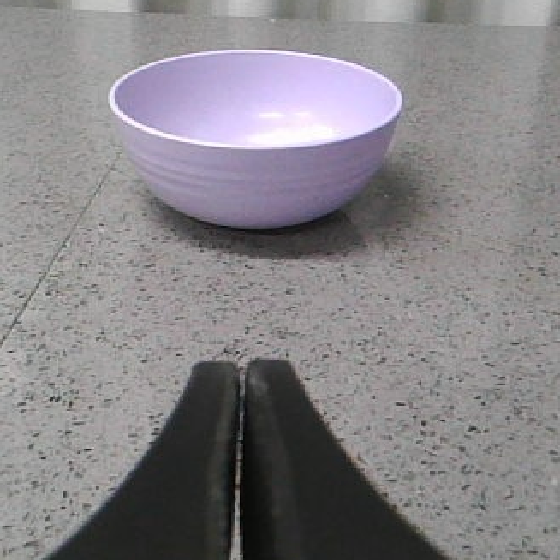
Determine if the end effector, advanced 0.5 metres along its pointing direction, would still be short of the bowl at pixel (300, 108).
no
left or right to line up w/ the bowl at pixel (300, 108)?
right
